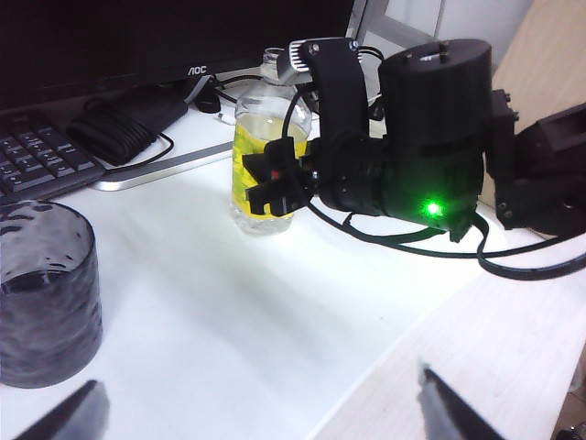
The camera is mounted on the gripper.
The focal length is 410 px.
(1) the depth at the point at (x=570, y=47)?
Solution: About 52.3 cm.
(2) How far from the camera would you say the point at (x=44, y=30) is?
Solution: Close to 33.7 cm.
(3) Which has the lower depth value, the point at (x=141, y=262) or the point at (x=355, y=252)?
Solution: The point at (x=141, y=262) sits closer.
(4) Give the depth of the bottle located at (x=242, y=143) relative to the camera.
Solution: I'd say 34.7 cm.
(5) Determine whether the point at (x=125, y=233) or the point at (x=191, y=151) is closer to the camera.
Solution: The point at (x=125, y=233) is nearer the lens.
